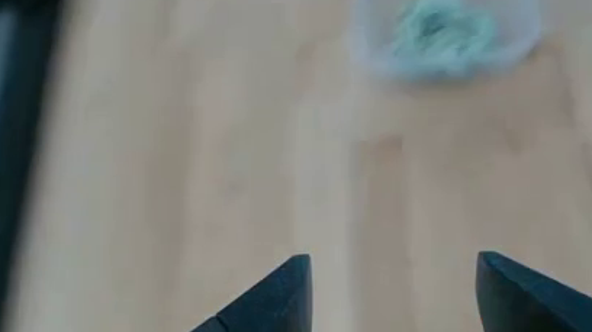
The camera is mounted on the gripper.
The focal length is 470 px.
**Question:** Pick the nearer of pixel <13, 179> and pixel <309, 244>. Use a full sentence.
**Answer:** Of the two, pixel <13, 179> and pixel <309, 244>, the one nearest the camera is pixel <309, 244>.

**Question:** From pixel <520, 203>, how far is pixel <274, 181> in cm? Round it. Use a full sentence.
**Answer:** The actual distance between pixel <520, 203> and pixel <274, 181> is close to 19 cm.

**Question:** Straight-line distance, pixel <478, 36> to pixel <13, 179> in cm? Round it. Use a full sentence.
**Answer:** The 3D distance between pixel <478, 36> and pixel <13, 179> comes to 42 cm.

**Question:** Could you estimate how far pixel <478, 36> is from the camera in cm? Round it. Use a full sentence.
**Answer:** The image puts pixel <478, 36> at a depth of 36 cm.

